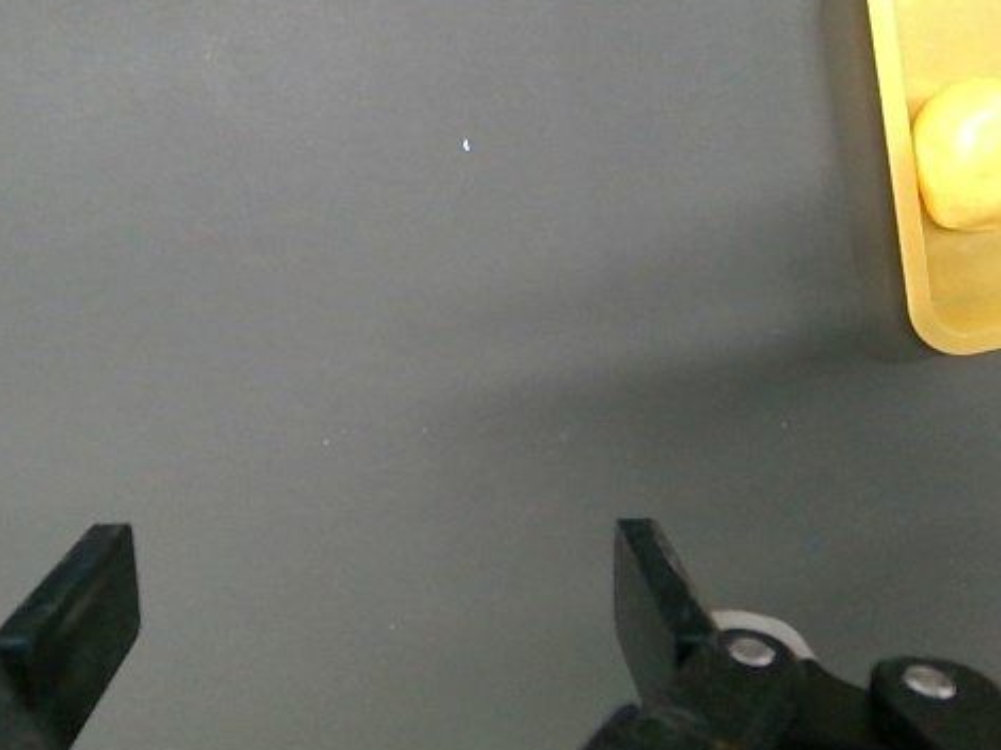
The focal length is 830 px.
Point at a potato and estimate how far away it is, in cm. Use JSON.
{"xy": [976, 151], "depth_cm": 46.3}
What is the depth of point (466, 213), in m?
0.527
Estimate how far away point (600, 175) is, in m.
0.521
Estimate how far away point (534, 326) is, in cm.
53.8
